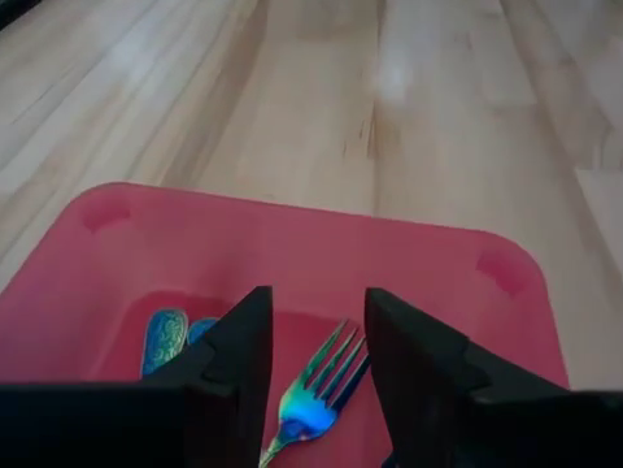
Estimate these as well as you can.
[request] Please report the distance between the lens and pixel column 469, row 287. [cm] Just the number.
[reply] 17.8
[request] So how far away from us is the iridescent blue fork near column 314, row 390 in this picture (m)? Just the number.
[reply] 0.186
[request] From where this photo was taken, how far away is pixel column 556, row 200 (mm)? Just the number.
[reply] 280
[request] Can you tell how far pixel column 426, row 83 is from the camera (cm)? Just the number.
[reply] 37.2
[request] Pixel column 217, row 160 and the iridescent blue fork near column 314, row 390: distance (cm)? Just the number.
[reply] 17.6
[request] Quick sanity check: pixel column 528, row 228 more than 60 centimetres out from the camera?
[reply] no
